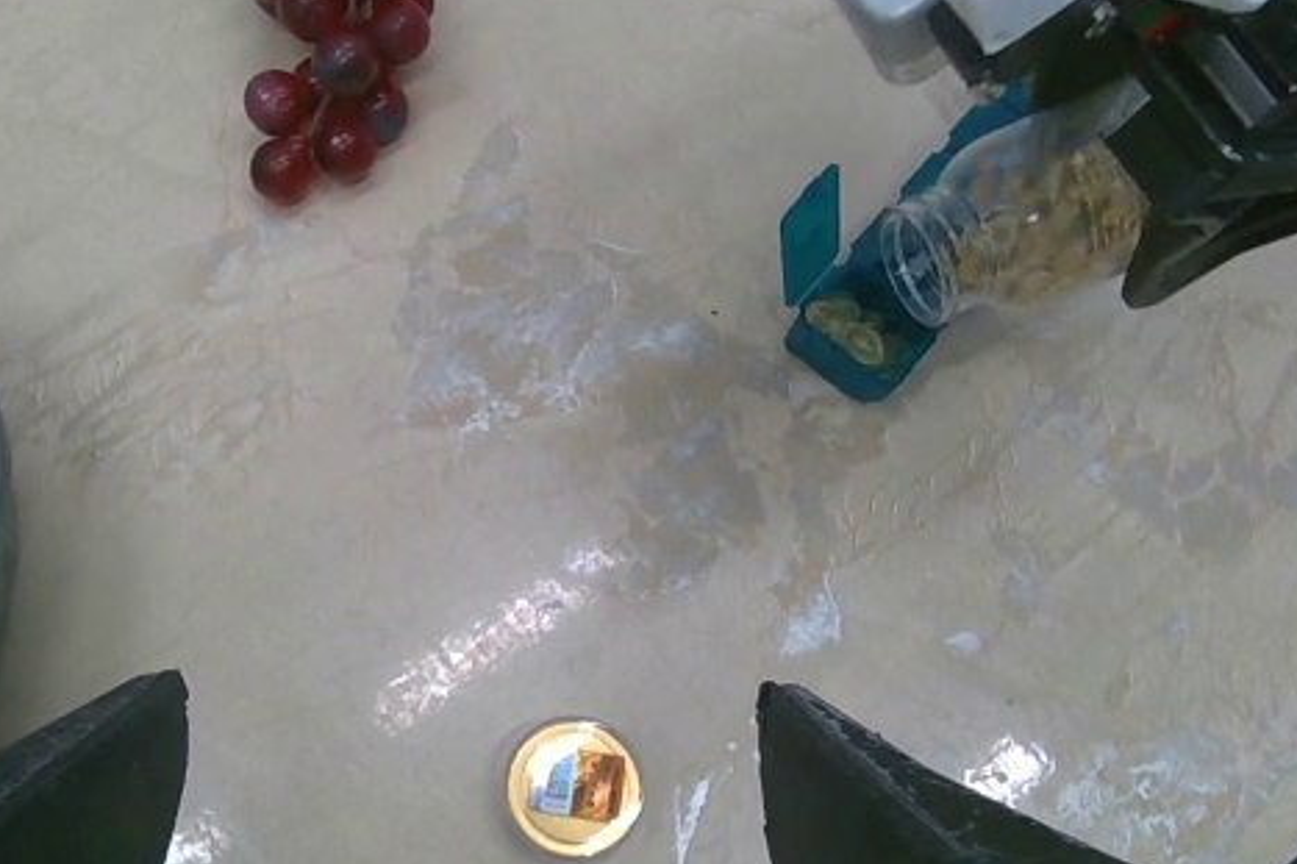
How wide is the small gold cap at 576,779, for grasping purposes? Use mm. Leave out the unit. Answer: 36
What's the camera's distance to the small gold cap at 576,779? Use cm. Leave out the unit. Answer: 29.8
